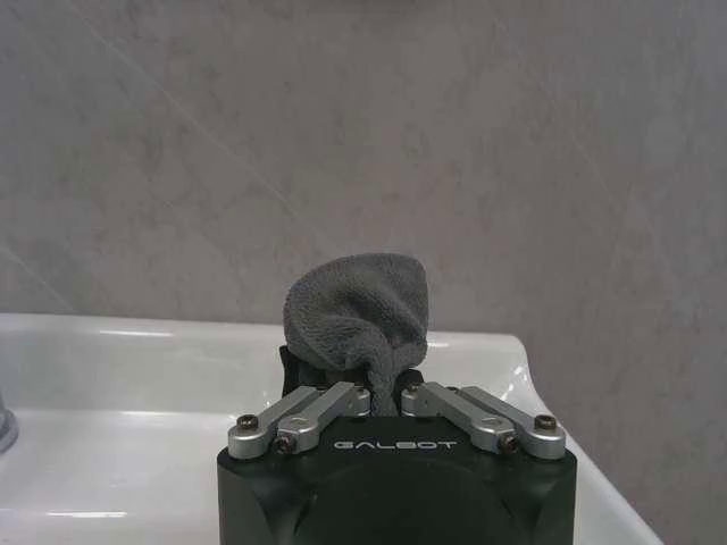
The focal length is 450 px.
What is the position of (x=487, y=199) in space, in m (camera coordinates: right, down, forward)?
(0.104, -0.062, 0.356)

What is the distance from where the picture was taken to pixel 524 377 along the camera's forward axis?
35.7 centimetres

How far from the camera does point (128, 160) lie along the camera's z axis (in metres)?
0.312

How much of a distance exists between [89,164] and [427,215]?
0.251 m

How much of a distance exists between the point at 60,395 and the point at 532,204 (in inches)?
15.62

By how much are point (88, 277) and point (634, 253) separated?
1.490 feet

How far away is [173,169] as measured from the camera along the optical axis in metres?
0.318

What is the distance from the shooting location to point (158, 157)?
0.314 m

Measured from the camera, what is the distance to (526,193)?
0.359m

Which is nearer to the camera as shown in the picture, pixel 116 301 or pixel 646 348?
pixel 116 301

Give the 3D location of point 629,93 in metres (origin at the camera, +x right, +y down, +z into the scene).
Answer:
(0.213, -0.144, 0.344)

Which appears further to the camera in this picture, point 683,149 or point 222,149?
point 683,149

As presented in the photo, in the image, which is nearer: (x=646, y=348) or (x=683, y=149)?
(x=683, y=149)

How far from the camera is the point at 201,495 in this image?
287mm

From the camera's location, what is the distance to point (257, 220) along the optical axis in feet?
1.107

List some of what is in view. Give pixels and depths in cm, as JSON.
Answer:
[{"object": "bunched dark grey towel", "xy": [358, 310], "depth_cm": 20.2}]

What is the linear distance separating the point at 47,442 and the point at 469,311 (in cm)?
33.5

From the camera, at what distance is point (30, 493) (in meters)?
0.271
